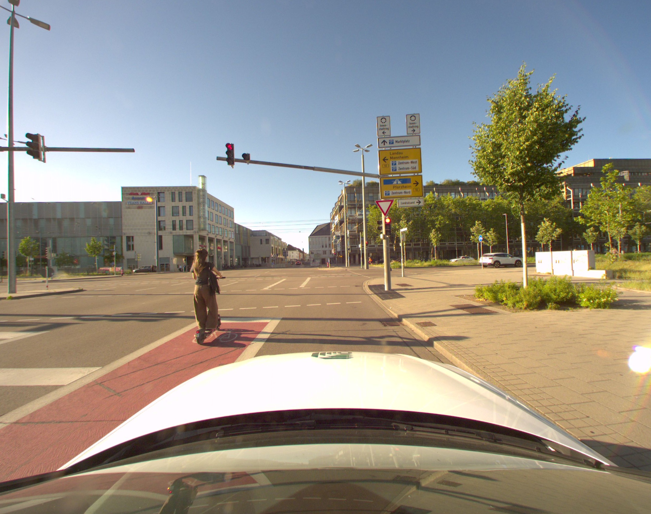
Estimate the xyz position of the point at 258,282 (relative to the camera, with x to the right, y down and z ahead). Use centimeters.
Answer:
(-465, 176, 1753)

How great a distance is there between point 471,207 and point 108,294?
66.8 metres

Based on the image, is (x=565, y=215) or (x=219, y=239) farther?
(x=219, y=239)

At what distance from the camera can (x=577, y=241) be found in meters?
67.6

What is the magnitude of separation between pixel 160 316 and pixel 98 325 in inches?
50.3

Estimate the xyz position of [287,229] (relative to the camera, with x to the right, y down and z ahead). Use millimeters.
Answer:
(-5155, -3661, 34116)

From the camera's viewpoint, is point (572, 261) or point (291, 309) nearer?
point (291, 309)

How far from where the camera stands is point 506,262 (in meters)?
26.1

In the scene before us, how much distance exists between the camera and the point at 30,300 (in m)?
10.4

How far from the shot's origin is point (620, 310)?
5409 millimetres

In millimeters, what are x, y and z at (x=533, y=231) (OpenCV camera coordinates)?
(55088, -6514, 64975)

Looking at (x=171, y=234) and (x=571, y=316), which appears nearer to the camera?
(x=571, y=316)

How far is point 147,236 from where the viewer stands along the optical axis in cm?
6127

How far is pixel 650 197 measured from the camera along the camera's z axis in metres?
59.4

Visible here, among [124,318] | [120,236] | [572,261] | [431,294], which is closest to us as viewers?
[124,318]

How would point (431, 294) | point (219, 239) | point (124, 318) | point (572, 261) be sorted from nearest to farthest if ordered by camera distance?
point (124, 318) → point (431, 294) → point (572, 261) → point (219, 239)

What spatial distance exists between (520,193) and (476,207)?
57.3 meters

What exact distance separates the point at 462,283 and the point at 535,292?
650 cm

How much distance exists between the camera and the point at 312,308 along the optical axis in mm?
7866

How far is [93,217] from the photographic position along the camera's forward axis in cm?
6085

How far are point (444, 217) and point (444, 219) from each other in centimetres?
299

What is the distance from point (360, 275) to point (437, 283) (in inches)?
323

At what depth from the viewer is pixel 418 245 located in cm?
6697
